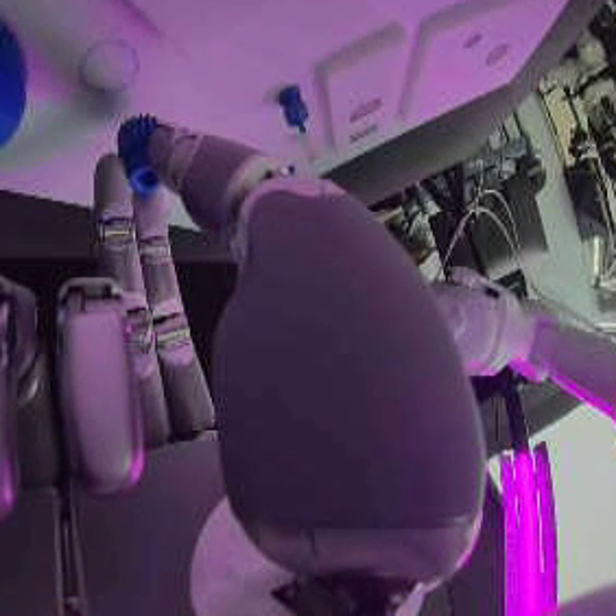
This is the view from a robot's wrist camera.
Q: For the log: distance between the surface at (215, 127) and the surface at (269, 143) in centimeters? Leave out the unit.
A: 6
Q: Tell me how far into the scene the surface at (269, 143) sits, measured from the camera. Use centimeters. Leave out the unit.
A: 20
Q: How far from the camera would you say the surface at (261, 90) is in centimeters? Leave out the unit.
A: 14
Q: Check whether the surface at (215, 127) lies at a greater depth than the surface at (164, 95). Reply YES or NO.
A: YES
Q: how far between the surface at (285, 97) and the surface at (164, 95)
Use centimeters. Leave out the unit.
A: 7
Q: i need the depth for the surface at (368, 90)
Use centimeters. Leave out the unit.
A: 18
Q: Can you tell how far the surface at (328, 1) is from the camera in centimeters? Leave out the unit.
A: 10
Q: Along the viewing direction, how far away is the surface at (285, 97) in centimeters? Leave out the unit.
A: 15
